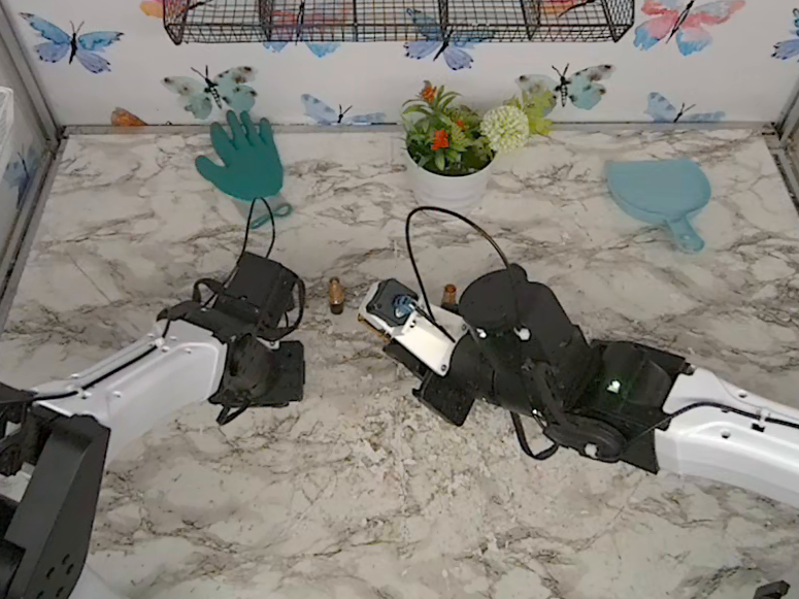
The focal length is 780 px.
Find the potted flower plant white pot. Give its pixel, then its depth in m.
(452, 147), 1.006 m
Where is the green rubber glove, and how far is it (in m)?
(248, 169), 1.189 m
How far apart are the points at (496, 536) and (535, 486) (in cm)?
7.3
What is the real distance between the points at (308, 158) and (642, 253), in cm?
51.0
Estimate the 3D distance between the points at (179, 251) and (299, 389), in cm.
35.0
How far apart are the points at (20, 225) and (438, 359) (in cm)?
79.6
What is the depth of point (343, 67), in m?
1.198
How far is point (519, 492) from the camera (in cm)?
87.7
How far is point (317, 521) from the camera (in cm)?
85.7
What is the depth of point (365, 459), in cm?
90.2
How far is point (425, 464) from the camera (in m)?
0.899
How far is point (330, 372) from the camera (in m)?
0.967
